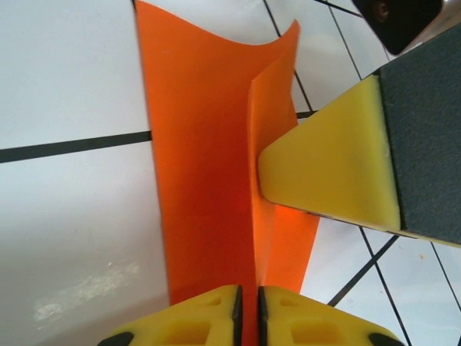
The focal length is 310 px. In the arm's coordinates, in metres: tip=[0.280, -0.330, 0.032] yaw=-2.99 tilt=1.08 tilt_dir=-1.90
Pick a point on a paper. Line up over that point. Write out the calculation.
Paper: at (202, 155)
Spot straight below the gripper: (208, 303)
Gap right in the picture ≈ -0.009 m
Gap up in the picture ≈ 0.057 m
Picture right, in the arm's axes = (cos(yaw), sin(yaw)) = (cos(-2.99), sin(-2.99)) = (-0.989, -0.151)
Picture up, in the arm's axes = (-sin(yaw), cos(yaw)) = (0.151, -0.989)
Move = gap right * picture right + gap up * picture up = -0.009 * (-0.989, -0.151) + 0.057 * (0.151, -0.989) = (0.018, -0.055) m
Target = tip + move = (0.280, -0.330) + (0.018, -0.055) = (0.298, -0.385) m
Length of the move = sqrt(0.018^2 + (-0.055)^2) = 0.058 m
Lined up before the move (within 0.02 m)? 0.058 >= 0.02, so no
